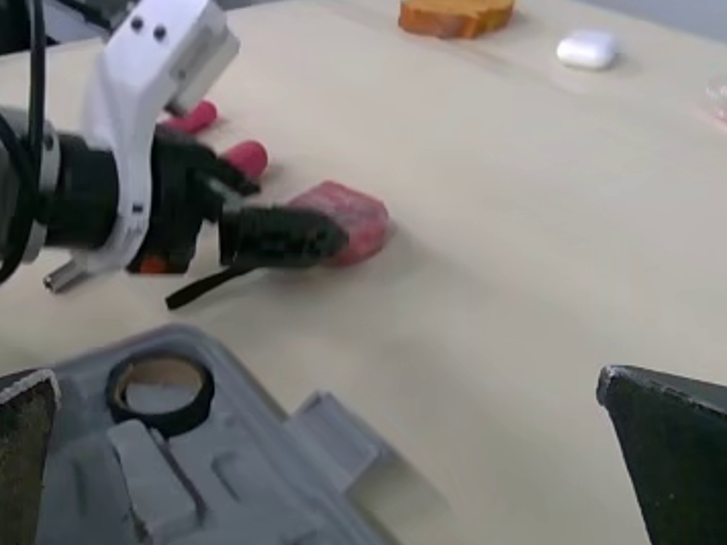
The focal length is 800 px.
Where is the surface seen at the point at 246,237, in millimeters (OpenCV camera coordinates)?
(-55, -16, 370)

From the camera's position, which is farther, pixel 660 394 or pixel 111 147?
pixel 111 147

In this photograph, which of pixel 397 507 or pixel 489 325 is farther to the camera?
pixel 489 325

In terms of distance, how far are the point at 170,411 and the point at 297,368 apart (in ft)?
0.23

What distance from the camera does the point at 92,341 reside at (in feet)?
1.22

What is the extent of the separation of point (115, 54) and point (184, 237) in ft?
0.27

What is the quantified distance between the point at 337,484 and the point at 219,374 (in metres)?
0.08

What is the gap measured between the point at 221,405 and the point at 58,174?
4.53 inches

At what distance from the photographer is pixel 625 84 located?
0.69 m

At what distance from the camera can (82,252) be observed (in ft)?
1.12

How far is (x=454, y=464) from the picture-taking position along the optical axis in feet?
1.04

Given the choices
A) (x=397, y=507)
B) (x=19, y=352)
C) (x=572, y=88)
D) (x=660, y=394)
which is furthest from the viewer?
(x=572, y=88)

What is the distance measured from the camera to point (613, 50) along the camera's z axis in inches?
27.75

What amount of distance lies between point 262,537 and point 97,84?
20.0 centimetres

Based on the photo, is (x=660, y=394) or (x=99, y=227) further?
(x=99, y=227)

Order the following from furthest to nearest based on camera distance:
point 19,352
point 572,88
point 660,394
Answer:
point 572,88, point 19,352, point 660,394

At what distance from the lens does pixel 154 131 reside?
0.33 metres

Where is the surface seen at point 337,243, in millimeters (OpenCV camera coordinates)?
(-14, -14, 404)

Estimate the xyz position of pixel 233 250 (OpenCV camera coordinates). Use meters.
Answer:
(-0.061, -0.011, 0.373)

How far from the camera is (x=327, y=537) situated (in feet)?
0.89

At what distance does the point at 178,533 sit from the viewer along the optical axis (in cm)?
27.0

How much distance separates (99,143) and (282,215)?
0.09m

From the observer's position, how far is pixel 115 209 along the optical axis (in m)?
0.33
